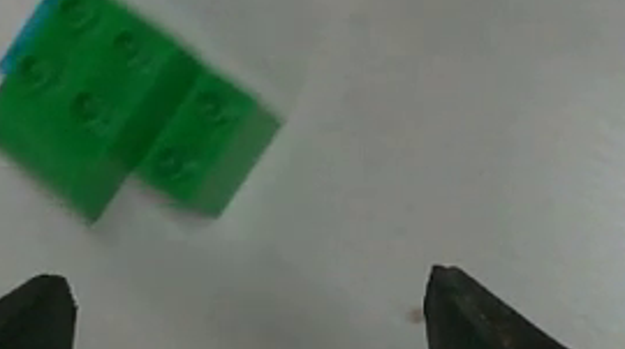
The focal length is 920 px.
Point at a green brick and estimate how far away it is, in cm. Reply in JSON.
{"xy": [98, 79], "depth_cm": 20.2}
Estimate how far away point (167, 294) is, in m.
0.242
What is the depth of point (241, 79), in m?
0.247
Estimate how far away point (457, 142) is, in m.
0.231
